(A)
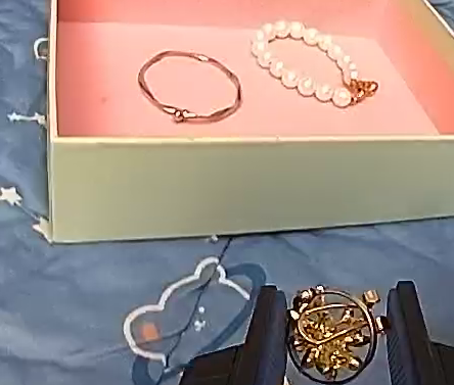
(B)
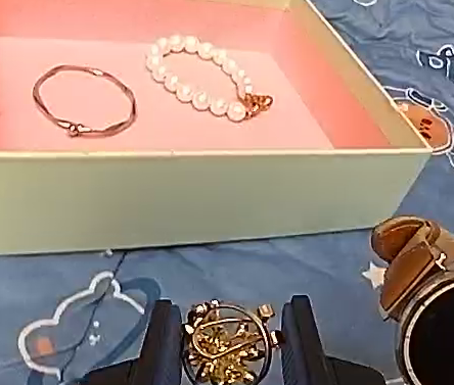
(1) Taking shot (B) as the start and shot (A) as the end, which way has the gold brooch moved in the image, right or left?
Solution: Right.
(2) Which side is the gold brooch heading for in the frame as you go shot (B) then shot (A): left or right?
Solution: Right.
